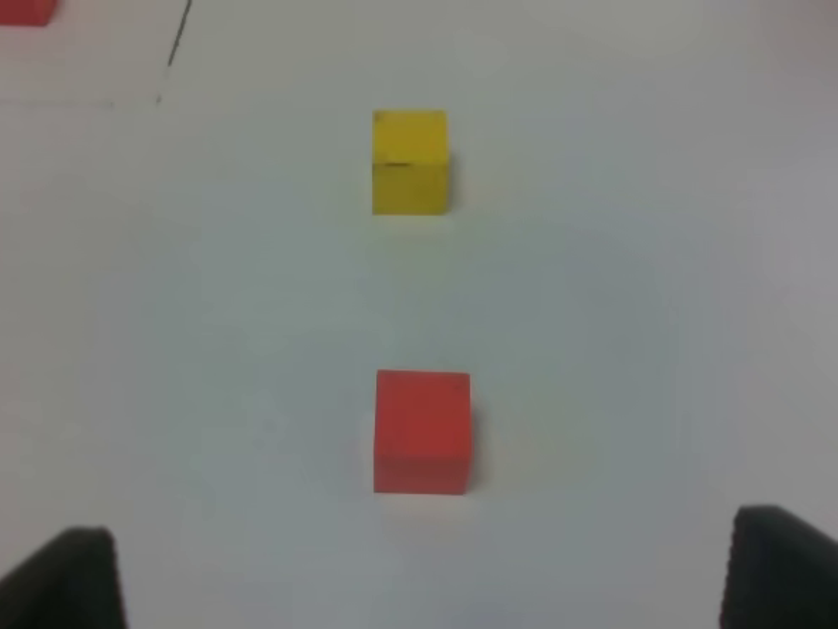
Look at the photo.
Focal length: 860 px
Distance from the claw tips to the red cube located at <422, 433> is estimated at 24 cm.
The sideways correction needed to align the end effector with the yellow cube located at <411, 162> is 2 cm to the right.
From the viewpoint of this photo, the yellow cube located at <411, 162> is 45 cm away.
